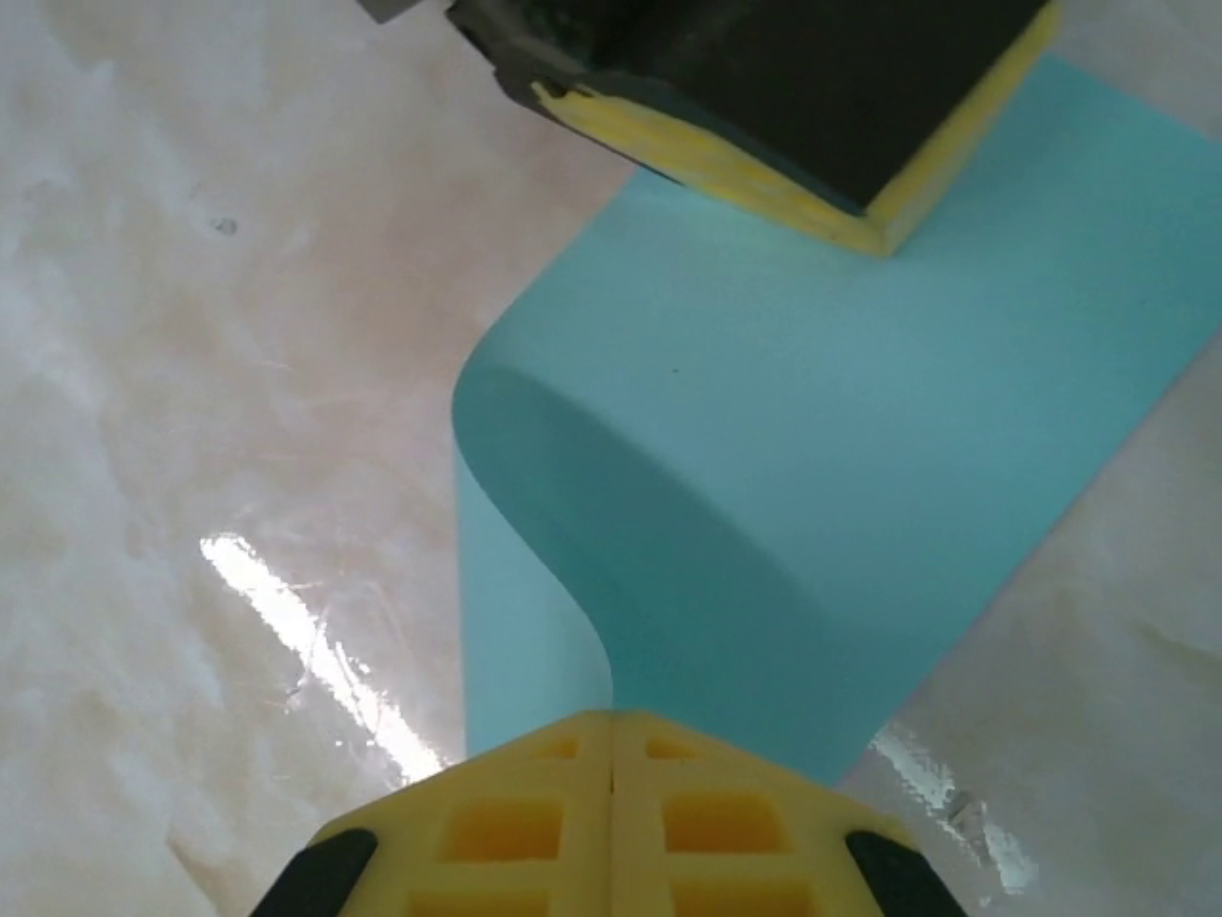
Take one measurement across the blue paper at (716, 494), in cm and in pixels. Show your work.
True size ≈ 15.5 cm
Edge pixels: (518, 733), (1071, 70)
Size in the image = √((1071 - 518)² + (733 - 70)²) = 863 px
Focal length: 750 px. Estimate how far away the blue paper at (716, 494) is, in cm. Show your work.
Distance = focal length · true size / size in the image = 750 · 15.5 / 863 = 13.5 cm
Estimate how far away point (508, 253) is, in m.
0.144
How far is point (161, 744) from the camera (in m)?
0.145
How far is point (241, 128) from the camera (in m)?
0.151
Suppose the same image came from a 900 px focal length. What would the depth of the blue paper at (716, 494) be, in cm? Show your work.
Distance = focal length · true size / size in the image = 900 · 15.5 / 863 = 16.2 cm
